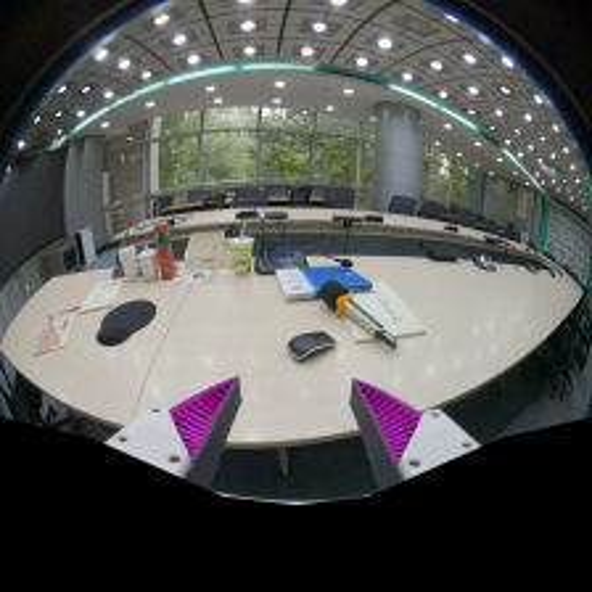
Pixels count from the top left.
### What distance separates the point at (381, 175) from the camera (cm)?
Approx. 378.5 centimeters

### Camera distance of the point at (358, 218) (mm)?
Approx. 2006 millimeters

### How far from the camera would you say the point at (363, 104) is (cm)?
Approx. 338.1 centimeters

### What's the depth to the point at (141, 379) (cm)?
Approx. 38.0 centimeters

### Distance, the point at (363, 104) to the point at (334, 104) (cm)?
Approx. 63.3 centimeters

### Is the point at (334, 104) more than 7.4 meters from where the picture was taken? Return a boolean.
False

